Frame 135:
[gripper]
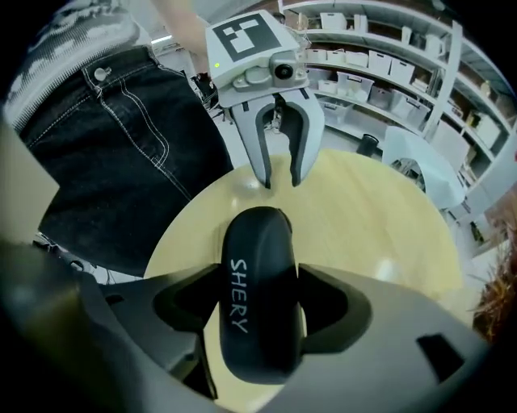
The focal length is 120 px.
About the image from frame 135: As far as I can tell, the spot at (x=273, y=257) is 10.1 cm from the camera.
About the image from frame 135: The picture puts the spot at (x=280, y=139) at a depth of 167.0 cm.
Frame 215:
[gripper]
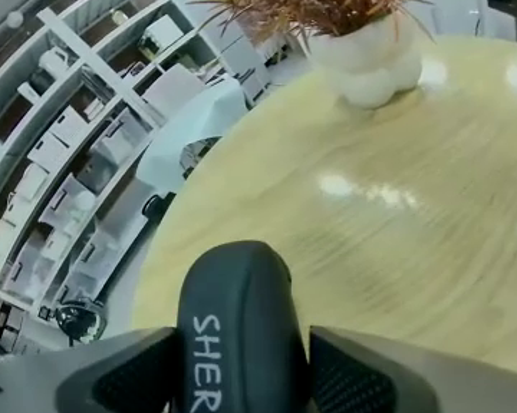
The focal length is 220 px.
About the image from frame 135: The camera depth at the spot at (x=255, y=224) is 11.6 cm.
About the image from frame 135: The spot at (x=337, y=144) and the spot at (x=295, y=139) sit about 181.6 cm from each other.
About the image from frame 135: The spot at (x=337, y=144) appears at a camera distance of 141.6 cm.
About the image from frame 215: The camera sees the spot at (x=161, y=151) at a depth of 84.4 cm.
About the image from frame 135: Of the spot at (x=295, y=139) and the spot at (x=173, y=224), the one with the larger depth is the spot at (x=173, y=224).
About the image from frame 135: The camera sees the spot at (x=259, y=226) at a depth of 11.5 cm.
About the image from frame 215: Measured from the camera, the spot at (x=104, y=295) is 168.6 cm away.
